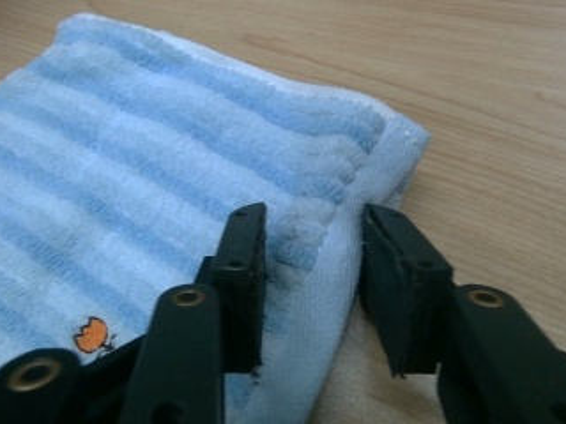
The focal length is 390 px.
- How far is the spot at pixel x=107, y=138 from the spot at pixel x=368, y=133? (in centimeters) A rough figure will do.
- 8 cm
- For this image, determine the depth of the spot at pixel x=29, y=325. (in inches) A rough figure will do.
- 3 in
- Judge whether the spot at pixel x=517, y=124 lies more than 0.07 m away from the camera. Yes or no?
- Yes
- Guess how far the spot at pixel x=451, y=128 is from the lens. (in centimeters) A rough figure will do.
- 13 cm
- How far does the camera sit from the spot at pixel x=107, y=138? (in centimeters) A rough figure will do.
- 13 cm
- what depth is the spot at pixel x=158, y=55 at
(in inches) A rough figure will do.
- 5 in
